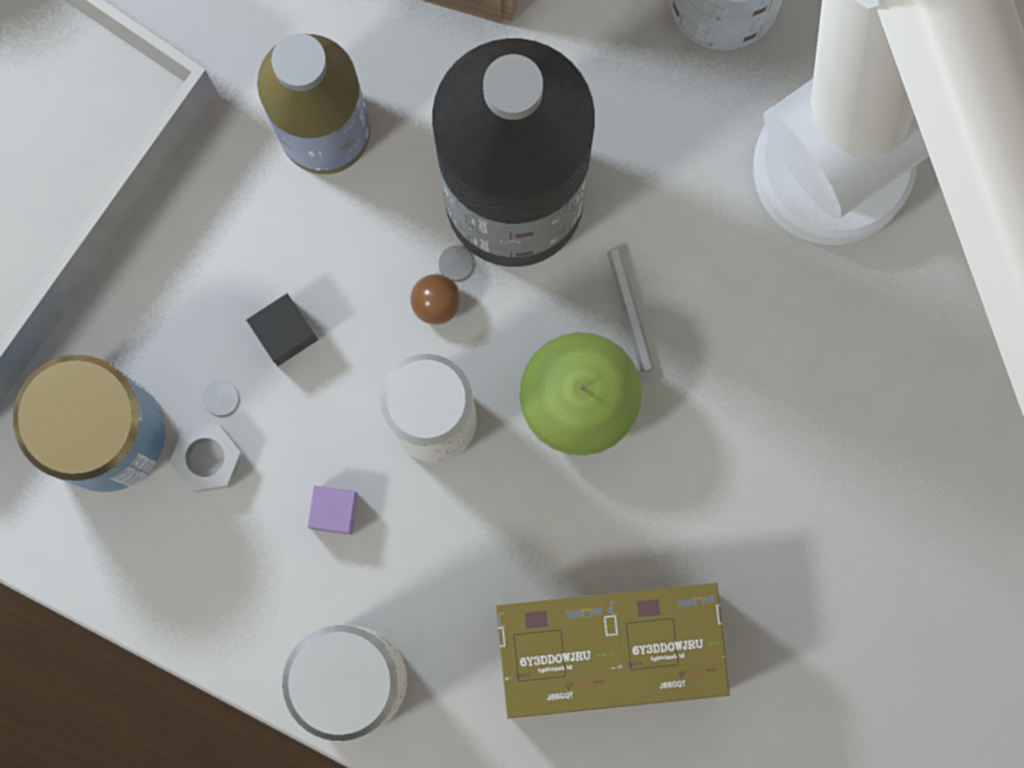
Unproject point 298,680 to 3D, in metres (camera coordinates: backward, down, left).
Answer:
(-1.360, 0.169, 0.122)

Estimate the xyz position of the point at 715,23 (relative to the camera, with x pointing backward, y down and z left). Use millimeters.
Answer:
(-1459, -220, -124)

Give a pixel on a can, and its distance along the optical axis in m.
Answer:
(88, 424), 1.388 m

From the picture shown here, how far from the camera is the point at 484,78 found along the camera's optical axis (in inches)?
47.43

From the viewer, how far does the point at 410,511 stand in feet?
4.90

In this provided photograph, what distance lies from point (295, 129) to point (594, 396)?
0.24m

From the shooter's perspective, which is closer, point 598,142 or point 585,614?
point 585,614

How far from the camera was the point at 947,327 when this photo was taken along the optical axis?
59.20 inches

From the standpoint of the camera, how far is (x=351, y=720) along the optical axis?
53.43 inches

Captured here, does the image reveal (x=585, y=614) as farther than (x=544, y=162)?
Yes

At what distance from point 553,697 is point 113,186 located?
1.331 ft

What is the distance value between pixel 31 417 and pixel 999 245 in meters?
0.60

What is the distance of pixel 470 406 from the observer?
136.8 cm

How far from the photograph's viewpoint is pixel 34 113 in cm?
151.8

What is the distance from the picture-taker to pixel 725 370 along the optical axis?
1.50 metres

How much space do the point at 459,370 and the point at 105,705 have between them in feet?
2.98

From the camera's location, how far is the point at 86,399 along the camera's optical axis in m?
1.39
